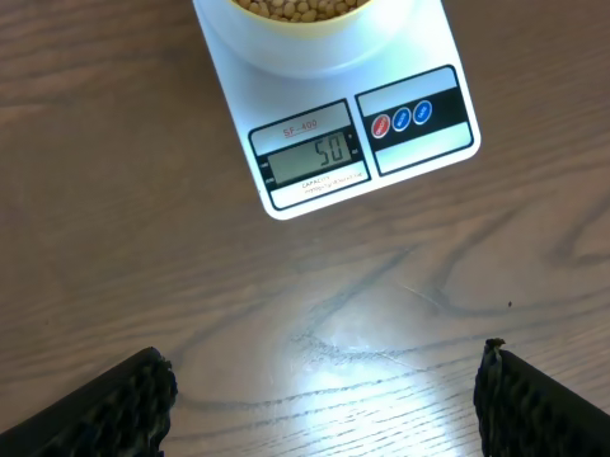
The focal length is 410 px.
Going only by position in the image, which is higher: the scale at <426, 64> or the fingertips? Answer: The scale at <426, 64>.
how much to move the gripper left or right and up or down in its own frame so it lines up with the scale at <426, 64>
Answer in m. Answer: Right: 0.065 meters, then up: 0.051 meters.
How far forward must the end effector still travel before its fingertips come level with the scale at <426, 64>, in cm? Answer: 21.5 centimeters.
